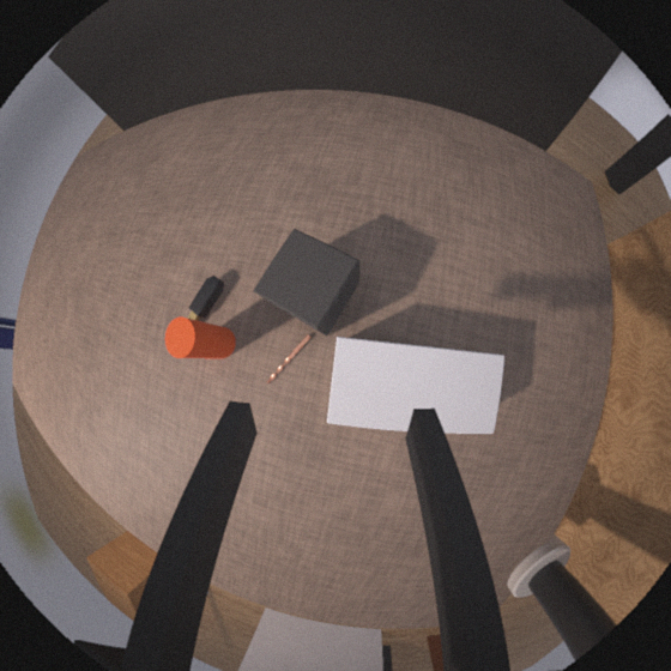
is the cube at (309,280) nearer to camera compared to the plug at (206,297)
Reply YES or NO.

YES

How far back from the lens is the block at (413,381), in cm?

About 14.0 cm

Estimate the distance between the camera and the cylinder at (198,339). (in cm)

About 14.1 cm

